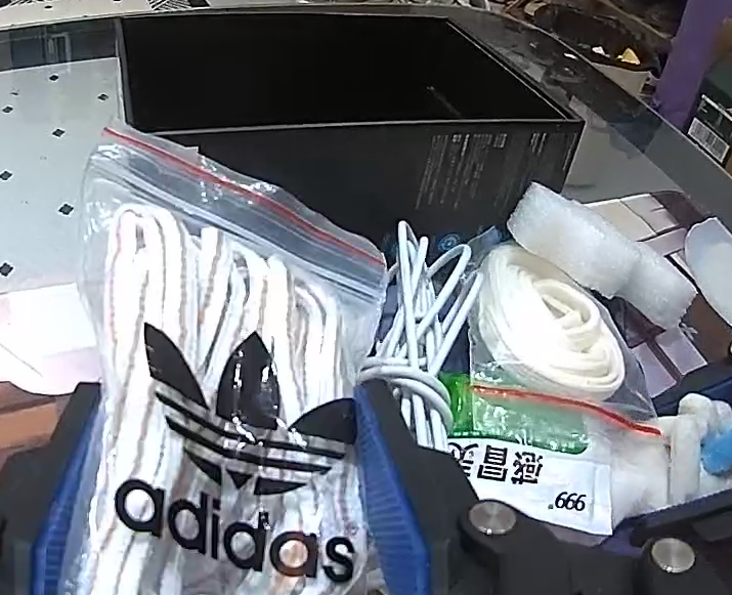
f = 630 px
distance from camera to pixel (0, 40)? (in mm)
~365mm.
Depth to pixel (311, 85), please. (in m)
~0.300m.
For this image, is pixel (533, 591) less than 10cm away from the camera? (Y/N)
Y.
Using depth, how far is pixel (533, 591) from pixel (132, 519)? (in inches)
~2.2in.
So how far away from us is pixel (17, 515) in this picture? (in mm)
~72mm.
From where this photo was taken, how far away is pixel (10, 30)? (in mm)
~375mm.
